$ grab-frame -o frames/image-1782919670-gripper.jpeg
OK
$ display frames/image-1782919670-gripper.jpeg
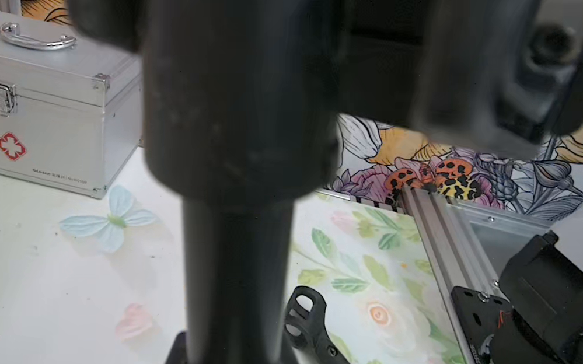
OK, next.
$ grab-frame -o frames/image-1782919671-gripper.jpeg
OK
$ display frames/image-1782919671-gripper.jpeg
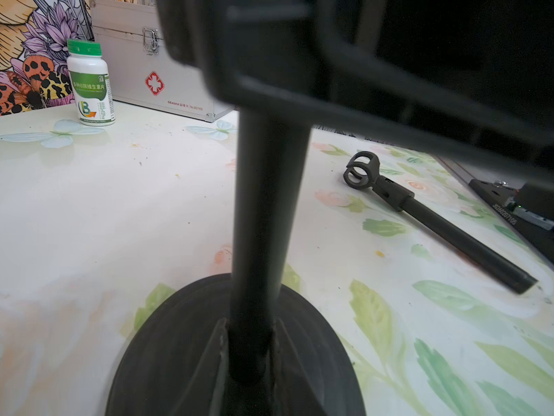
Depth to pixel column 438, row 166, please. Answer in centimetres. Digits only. 48.2
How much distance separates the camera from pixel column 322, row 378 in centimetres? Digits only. 11.4
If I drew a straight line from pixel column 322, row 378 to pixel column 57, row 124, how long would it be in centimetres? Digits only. 44.8
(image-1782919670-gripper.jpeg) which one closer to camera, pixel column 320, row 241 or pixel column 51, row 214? pixel column 51, row 214
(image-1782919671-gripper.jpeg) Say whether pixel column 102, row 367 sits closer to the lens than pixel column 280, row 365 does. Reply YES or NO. NO
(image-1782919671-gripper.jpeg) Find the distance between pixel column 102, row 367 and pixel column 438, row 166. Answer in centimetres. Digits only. 56.2
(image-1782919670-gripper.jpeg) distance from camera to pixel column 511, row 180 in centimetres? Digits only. 71.3
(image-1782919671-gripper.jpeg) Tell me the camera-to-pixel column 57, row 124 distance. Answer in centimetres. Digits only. 31.4
